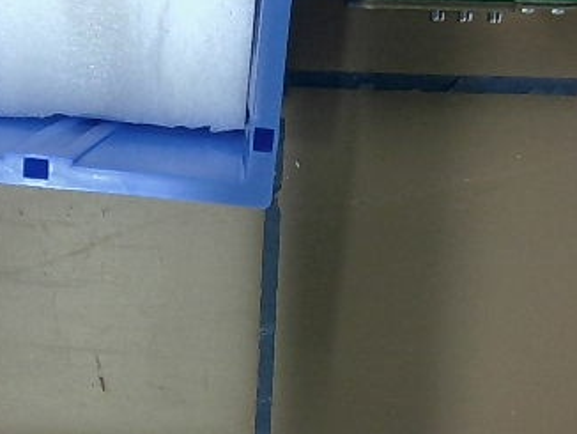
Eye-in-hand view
### What is the depth value of the surface at column 246, row 41? Roughly is fine.
It's about 43 centimeters away.

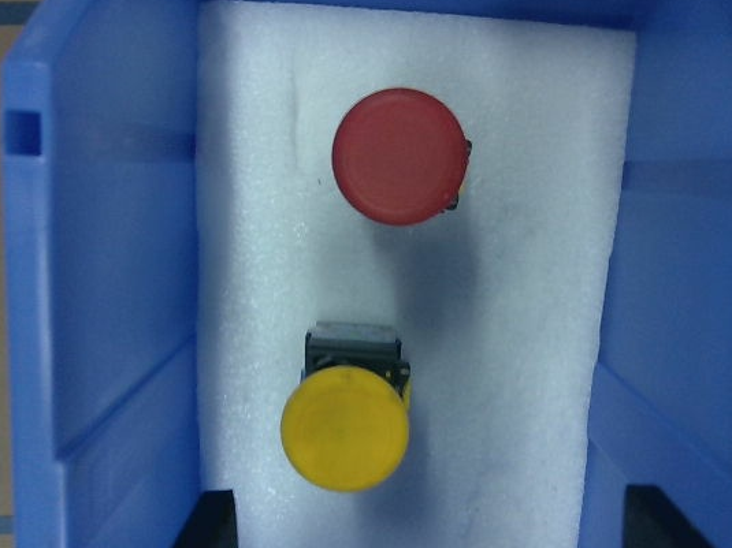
### What is the depth value of the yellow button at column 346, row 428? Roughly is fine.
It's about 20 centimeters away.

